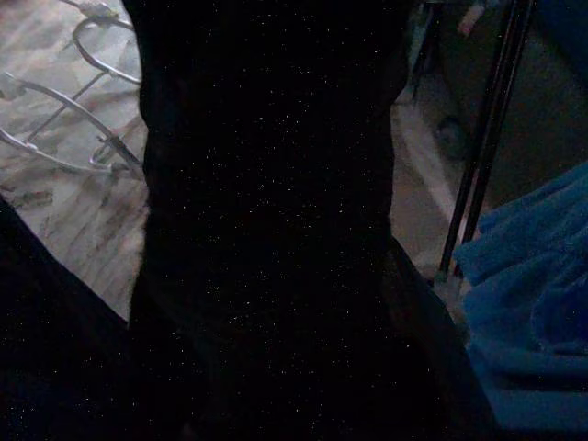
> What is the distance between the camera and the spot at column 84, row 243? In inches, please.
35.4
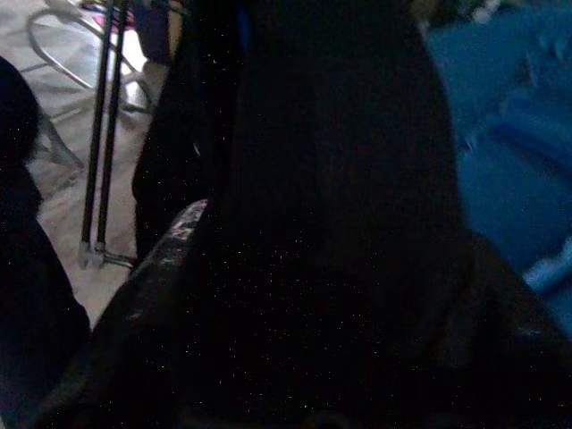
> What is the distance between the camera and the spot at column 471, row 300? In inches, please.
2.4
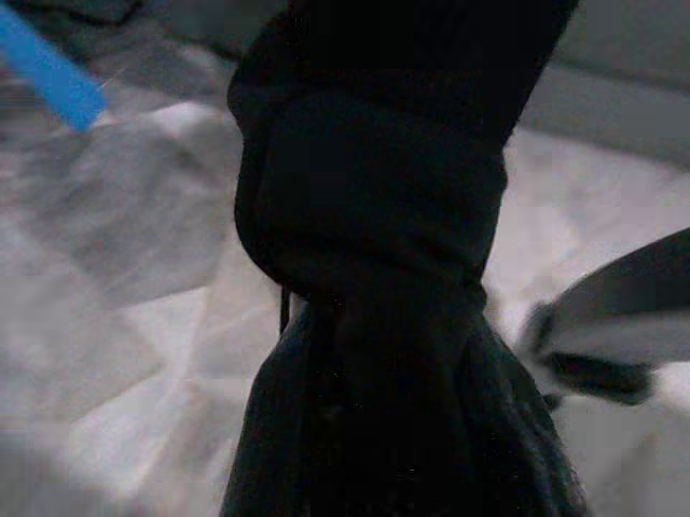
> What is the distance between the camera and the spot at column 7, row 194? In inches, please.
35.3
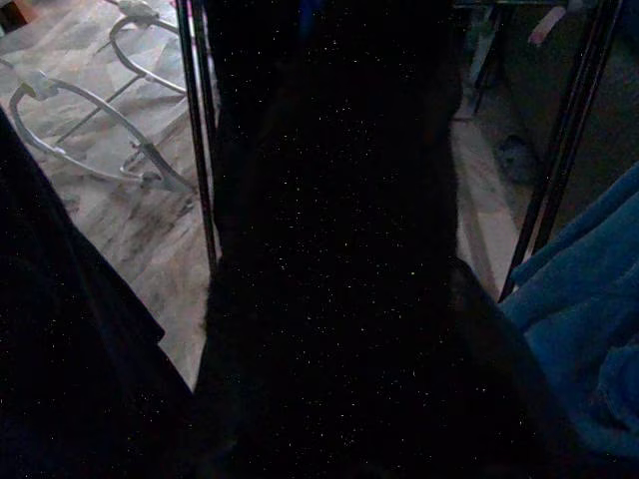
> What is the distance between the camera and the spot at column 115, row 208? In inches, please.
39.5
